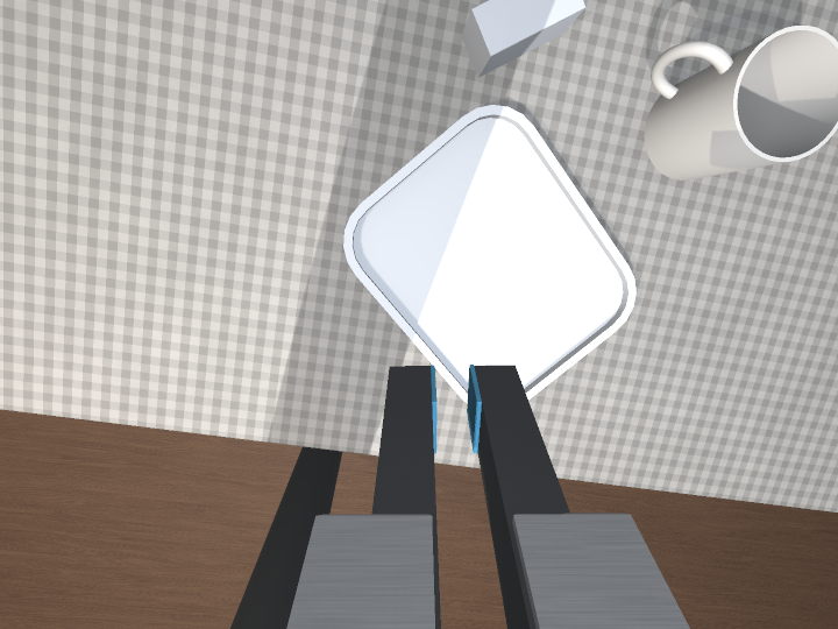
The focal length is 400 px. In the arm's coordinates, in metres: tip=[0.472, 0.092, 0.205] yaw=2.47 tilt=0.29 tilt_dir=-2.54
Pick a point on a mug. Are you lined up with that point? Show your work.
Mug: pixel (768, 105)
Where the gripper would land: (409, 291)
Gap right in the image ≈ 0.308 m
Gap up in the image ≈ 0.156 m
Image right, in the arm's axes = (cos(yaw), sin(yaw)) = (cos(2.47), sin(2.47)) = (-0.783, 0.622)
Image up, in the arm's axes = (-sin(yaw), cos(yaw)) = (-0.622, -0.783)
Move = gap right × image right + gap up × image up = 0.308 × (-0.783, 0.622) + 0.156 × (-0.622, -0.783) = (-0.338, 0.069) m
Target = tip + move = (0.472, 0.092) + (-0.338, 0.069) = (0.134, 0.161) m
Distance to move = √((-0.338)² + 0.069²) = 0.345 m
Lined up (within 0.02 m)? 0.345 ≥ 0.02, so no
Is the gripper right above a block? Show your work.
Block: pixel (515, 28)
Where the gripper would land: (409, 291)
Gap right in the image ≈ 0.083 m
Gap up in the image ≈ 0.208 m
Image right, in the arm's axes = (cos(yaw), sin(yaw)) = (cos(2.47), sin(2.47)) = (-0.783, 0.622)
Image up, in the arm's axes = (-sin(yaw), cos(yaw)) = (-0.622, -0.783)
Move = gap right × image right + gap up × image up = 0.083 × (-0.783, 0.622) + 0.208 × (-0.622, -0.783) = (-0.194, -0.111) m
Target = tip + move = (0.472, 0.092) + (-0.194, -0.111) = (0.278, -0.019) m
Distance to move = √((-0.194)² + (-0.111)²) = 0.224 m
Lined up (within 0.02 m)? 0.224 ≥ 0.02, so no
